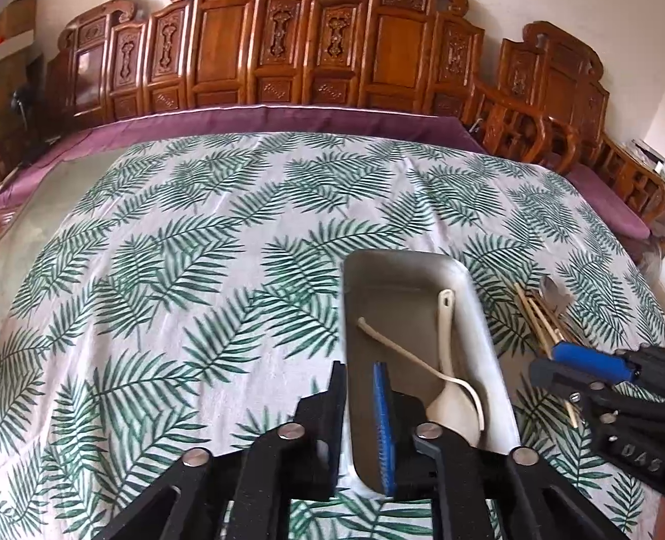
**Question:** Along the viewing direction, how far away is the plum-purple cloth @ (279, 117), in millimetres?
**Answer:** 972 millimetres

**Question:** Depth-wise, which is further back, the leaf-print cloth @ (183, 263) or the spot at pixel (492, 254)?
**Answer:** the spot at pixel (492, 254)

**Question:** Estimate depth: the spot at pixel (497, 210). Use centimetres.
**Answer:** 47.1 centimetres

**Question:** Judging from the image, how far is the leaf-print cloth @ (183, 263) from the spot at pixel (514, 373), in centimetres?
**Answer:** 37.9 centimetres

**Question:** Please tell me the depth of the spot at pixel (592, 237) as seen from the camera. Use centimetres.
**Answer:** 47.0 centimetres

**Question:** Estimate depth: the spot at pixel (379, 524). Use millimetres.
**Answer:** 170 millimetres

